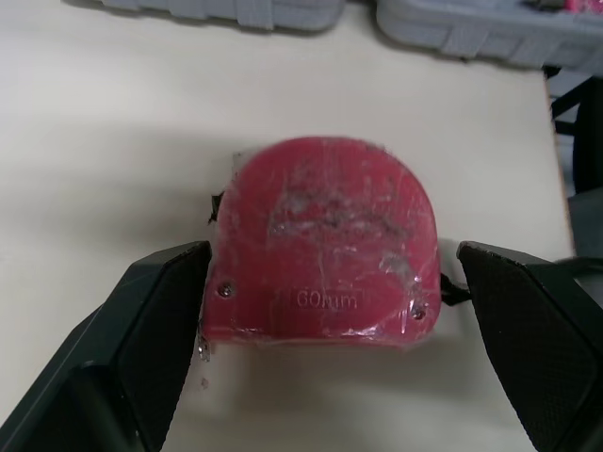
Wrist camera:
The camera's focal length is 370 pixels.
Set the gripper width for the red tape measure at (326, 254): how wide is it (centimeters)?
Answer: Approximately 5.3 cm.
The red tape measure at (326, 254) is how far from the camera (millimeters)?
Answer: Approximately 86 mm.
